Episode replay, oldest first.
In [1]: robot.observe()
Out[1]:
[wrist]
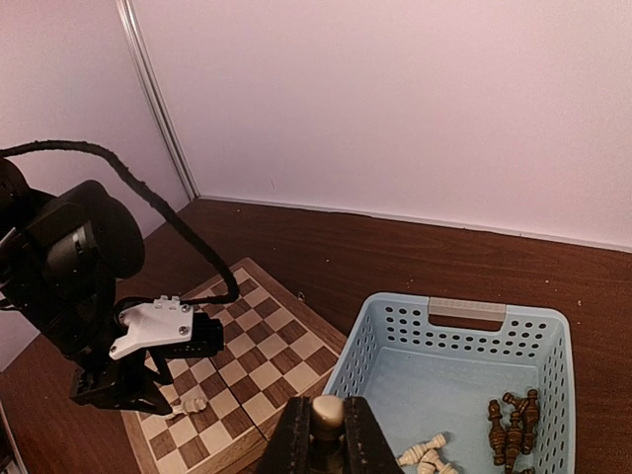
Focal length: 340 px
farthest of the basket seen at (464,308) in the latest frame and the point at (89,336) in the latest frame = The basket seen at (464,308) in the latest frame
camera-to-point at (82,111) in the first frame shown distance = 60.6 centimeters
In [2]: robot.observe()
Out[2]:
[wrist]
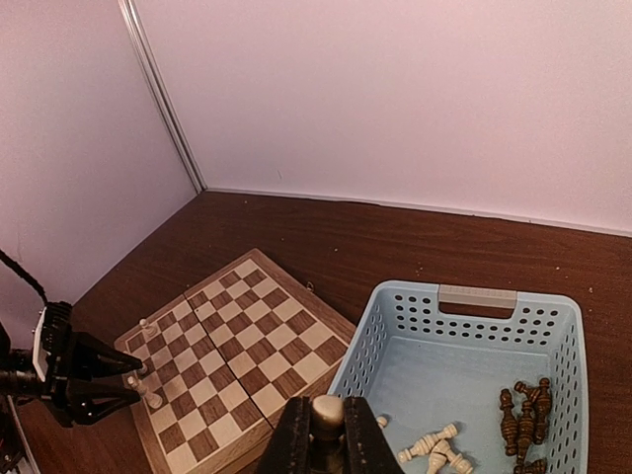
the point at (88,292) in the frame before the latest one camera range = 18.3 centimeters
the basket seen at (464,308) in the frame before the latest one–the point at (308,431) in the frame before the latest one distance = 27.0 centimeters
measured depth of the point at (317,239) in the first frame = 59.8 centimeters
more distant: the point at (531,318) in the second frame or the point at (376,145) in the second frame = The point at (376,145) in the second frame
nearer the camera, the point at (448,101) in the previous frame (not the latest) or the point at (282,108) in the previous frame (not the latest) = The point at (448,101) in the previous frame (not the latest)
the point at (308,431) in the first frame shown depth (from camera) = 7.2 centimeters
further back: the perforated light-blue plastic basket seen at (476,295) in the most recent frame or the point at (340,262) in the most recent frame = The point at (340,262) in the most recent frame
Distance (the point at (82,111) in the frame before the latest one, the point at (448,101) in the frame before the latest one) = 76.7 centimeters
